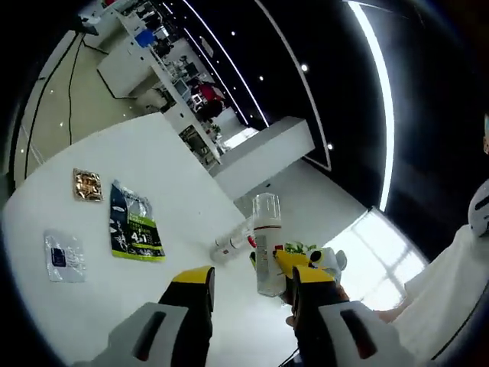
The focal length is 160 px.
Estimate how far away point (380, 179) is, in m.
2.106
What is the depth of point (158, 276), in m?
0.225
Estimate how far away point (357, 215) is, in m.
2.491
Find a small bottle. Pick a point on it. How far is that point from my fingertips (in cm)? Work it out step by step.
Where the fingertips would meet: at (248, 256), depth ≈ 12.4 cm
Small bottle: at (270, 278), depth ≈ 15.4 cm
Ahead = object depth − fingertip depth = 15.4 − 12.4 = 3.0 cm
Right of the fingertips ≈ 2.3 cm
Down from the fingertips ≈ 3.9 cm
Total distance = √(ahead² + right² + down²) = √(3.0² + 2.3² + 3.9²) = 5.4 cm
